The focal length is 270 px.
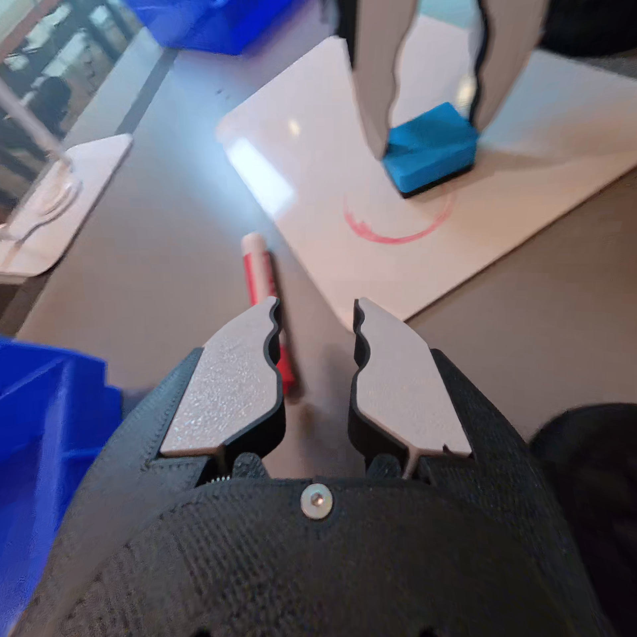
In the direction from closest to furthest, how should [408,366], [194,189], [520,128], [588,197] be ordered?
[408,366] < [588,197] < [520,128] < [194,189]

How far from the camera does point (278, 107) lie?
0.927 ft

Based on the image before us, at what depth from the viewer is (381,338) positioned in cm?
9.8

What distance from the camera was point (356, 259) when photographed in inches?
7.23

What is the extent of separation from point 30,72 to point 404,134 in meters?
2.311

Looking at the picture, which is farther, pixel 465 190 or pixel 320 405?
pixel 465 190

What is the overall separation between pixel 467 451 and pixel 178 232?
28.5 centimetres

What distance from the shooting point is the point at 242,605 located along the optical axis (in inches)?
1.52

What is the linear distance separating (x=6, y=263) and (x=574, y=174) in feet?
1.914

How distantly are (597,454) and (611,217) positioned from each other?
12.5 centimetres

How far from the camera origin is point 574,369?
125 millimetres

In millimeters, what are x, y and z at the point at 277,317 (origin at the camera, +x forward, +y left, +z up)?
(123, 19, 1)

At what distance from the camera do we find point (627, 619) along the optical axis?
0.084 m

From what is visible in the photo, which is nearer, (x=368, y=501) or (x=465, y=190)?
(x=368, y=501)

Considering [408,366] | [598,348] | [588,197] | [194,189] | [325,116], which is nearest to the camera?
[408,366]

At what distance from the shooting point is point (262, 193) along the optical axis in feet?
0.789

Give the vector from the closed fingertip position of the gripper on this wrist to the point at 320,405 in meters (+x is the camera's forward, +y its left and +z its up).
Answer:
(0.012, -0.002, -0.060)

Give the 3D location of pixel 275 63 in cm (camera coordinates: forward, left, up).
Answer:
(32.2, 5.1, 30.7)

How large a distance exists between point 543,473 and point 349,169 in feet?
0.733

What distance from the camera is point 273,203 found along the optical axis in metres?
0.231

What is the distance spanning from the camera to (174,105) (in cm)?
37.0

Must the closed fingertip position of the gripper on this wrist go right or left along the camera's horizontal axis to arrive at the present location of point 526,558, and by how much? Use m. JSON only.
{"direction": "right", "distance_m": 0.034}

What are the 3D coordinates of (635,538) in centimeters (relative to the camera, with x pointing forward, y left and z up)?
(8.9, -10.6, -7.3)

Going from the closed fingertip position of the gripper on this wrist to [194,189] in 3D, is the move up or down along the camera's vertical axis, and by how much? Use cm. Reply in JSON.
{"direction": "up", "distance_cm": 12.5}

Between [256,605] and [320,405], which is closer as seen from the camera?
[256,605]

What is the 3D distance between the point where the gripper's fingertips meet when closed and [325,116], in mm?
211

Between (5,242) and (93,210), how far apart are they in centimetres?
15.8
